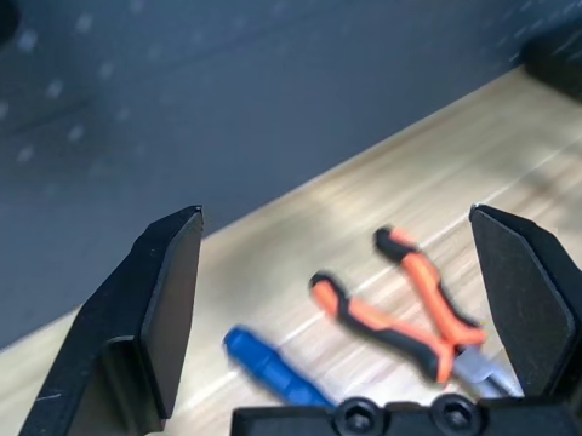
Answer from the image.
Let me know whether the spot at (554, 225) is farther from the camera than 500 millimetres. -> no
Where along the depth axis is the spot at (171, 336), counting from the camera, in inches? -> ~3.8 inches
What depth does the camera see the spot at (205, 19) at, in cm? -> ~24.6 centimetres
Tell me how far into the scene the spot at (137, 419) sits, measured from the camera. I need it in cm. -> ~9.1 centimetres
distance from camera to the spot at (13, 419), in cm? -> ~26.9 centimetres
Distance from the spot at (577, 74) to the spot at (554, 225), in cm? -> ~17.8 centimetres
